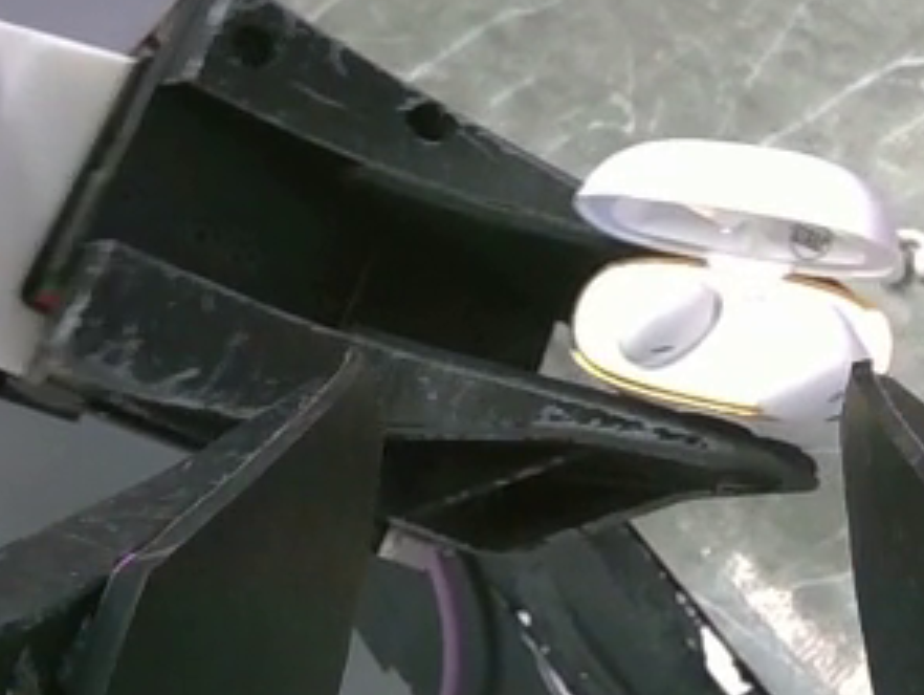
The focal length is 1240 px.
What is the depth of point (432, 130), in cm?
22.2
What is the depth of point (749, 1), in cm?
57.2
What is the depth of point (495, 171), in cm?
21.7
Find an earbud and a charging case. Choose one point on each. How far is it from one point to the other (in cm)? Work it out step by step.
Earbud: at (677, 312), depth ≈ 19.3 cm
Charging case: at (762, 227), depth ≈ 18.9 cm
Difference in the image plane ≈ 1.8 cm
Depth difference = 19.3 - 18.9 = 0.4 cm
Total distance = √(difference in the image plane² + depth difference²) = √(1.8² + 0.4²) = 1.8 cm
